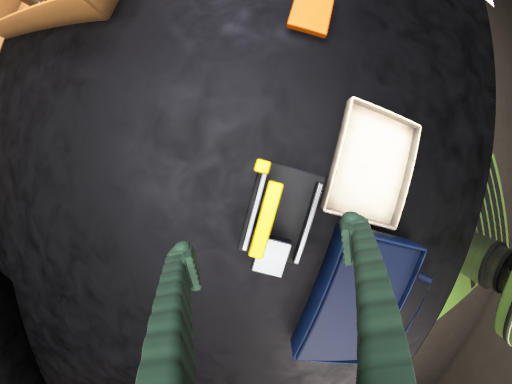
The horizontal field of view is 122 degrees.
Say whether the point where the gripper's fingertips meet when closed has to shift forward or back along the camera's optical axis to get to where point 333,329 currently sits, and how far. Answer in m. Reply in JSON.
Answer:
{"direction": "forward", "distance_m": 0.064}

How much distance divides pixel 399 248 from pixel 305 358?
212 mm

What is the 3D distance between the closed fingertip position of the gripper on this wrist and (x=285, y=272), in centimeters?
13.1

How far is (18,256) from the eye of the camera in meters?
0.364

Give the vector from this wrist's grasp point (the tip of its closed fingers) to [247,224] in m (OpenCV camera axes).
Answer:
(-0.023, -0.011, 0.087)

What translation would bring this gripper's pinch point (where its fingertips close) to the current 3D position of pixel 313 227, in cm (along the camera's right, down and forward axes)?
(6.9, -0.4, 10.1)

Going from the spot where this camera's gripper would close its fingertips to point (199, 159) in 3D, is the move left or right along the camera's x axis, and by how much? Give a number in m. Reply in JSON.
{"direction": "left", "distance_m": 0.090}

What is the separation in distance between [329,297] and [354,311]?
0.053 metres

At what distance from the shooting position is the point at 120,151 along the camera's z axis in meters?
0.325

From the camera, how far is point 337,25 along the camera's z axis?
0.291 metres

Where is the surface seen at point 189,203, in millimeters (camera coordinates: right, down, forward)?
(-94, 16, 330)

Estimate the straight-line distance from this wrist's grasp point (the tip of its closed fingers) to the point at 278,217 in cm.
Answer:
8.9

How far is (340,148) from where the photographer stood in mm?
293

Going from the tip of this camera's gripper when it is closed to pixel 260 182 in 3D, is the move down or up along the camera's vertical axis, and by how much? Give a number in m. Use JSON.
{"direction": "up", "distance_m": 0.065}

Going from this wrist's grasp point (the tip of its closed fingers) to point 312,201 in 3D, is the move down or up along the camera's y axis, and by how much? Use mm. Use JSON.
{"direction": "up", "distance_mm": 42}

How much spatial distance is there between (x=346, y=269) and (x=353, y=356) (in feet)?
0.583

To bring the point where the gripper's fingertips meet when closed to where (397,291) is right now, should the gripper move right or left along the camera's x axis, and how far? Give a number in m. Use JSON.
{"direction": "right", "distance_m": 0.197}

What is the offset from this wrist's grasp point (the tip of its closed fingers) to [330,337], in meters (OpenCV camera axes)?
(0.096, 0.158, 0.066)

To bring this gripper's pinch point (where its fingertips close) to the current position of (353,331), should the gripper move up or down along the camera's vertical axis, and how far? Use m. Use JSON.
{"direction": "down", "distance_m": 0.154}

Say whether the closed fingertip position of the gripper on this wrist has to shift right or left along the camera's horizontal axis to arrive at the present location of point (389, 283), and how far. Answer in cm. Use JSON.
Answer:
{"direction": "right", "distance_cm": 5.1}
